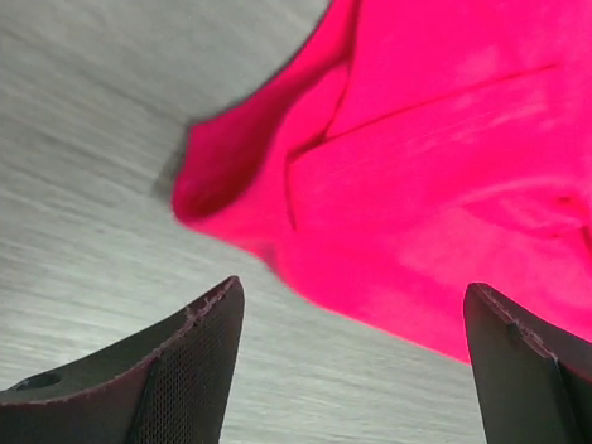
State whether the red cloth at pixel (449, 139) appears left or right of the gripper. right
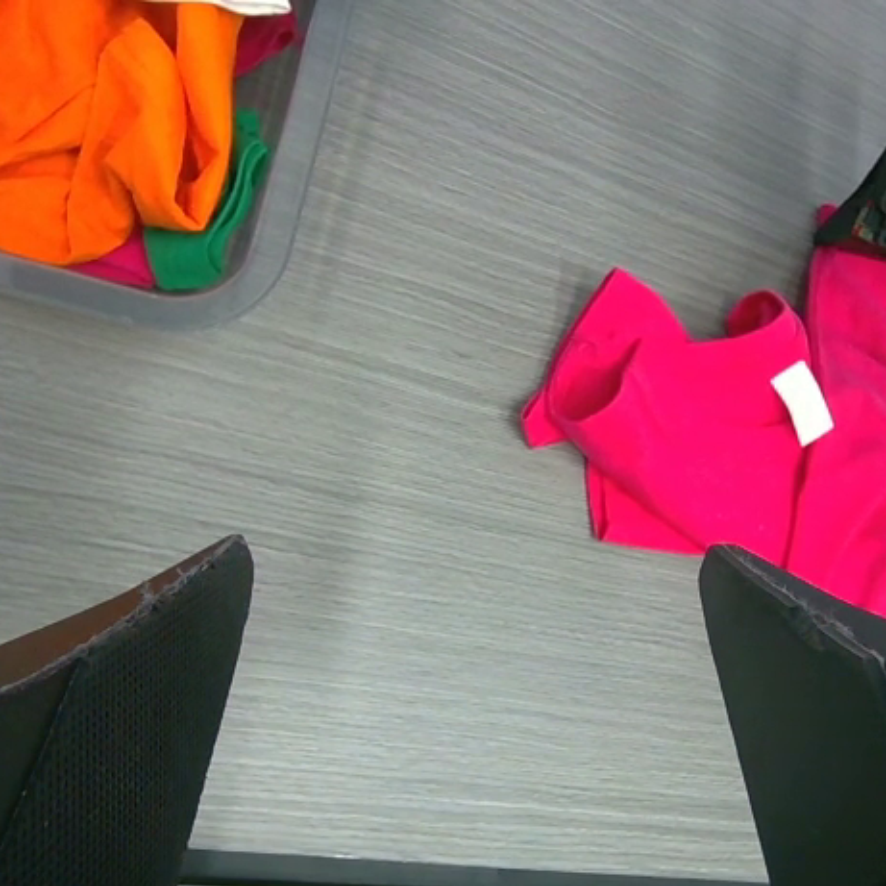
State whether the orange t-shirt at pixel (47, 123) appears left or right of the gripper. left
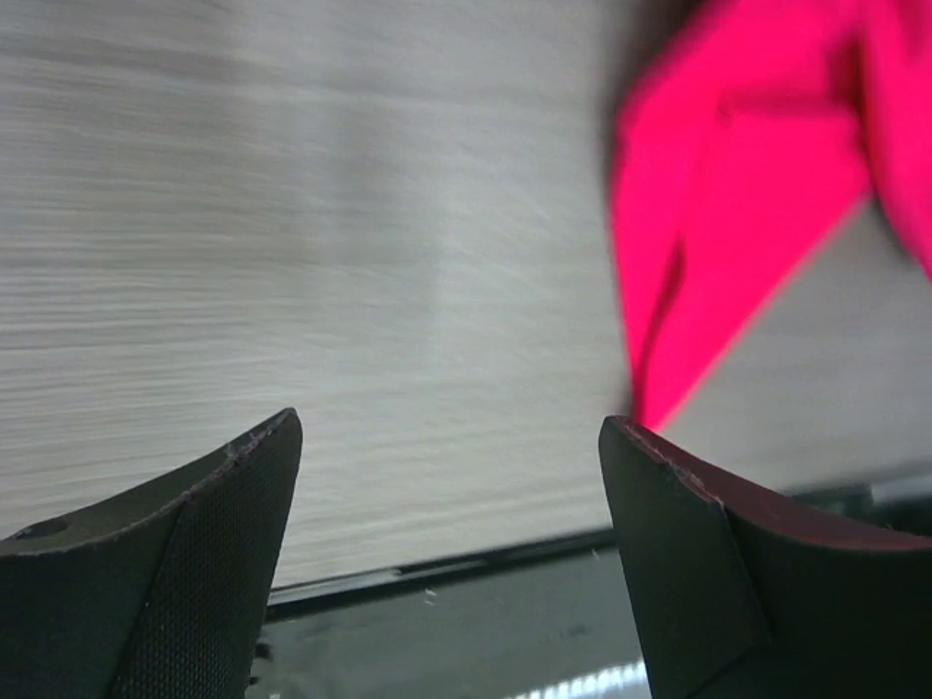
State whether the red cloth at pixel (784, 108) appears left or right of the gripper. right
